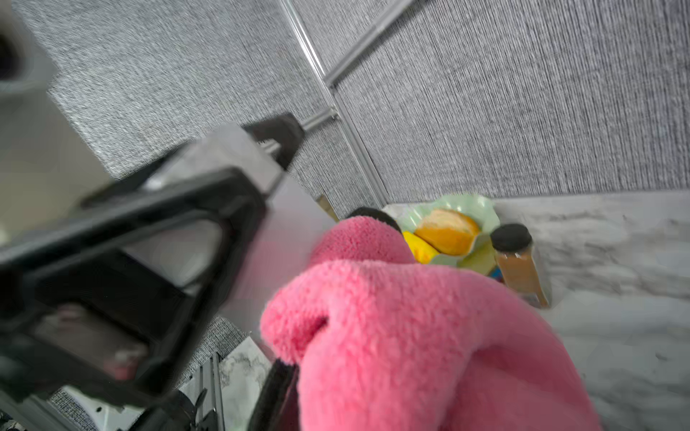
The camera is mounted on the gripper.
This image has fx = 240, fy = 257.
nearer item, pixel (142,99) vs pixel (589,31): pixel (589,31)
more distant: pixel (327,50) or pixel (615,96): pixel (327,50)
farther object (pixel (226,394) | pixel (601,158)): pixel (226,394)
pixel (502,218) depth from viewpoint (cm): 51.0
